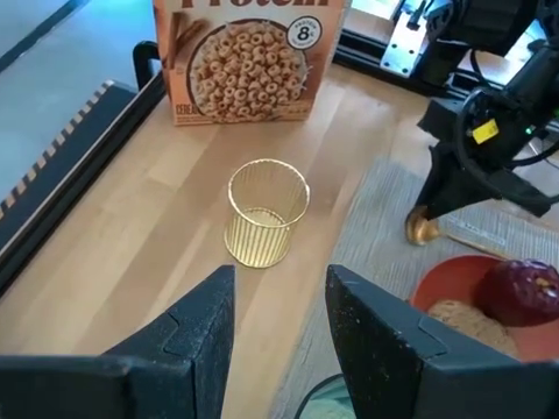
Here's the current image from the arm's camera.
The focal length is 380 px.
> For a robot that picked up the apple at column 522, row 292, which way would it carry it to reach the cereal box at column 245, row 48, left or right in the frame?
Left
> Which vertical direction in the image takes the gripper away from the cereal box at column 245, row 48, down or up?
Down
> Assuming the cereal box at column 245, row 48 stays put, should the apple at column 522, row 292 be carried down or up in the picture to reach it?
Up
